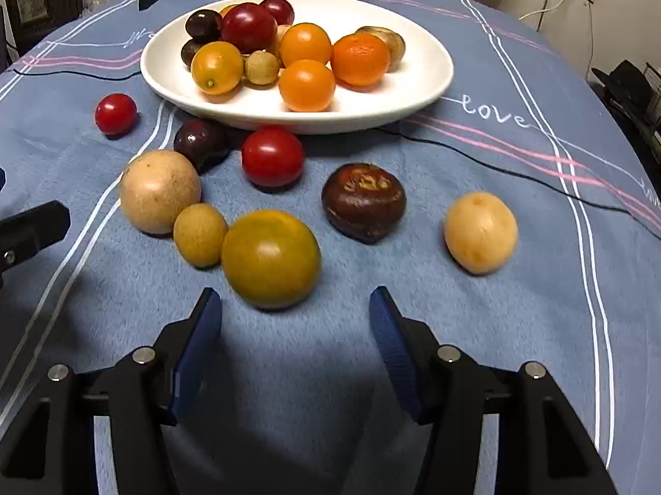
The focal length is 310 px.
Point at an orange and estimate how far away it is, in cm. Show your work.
Location: (305, 83)
Edge pixels: (278, 85), (335, 85)
Apparent size = 335 - 278 = 57 px
Actual size ~ 3.5 cm
Distance from the camera = focal length * actual size / apparent size = 310 * 3.5 / 57 = 19.0 cm
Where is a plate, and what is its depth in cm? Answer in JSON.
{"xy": [423, 74], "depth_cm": 22.2}
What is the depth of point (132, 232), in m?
0.147
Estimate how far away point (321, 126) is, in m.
0.159
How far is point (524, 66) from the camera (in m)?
0.284
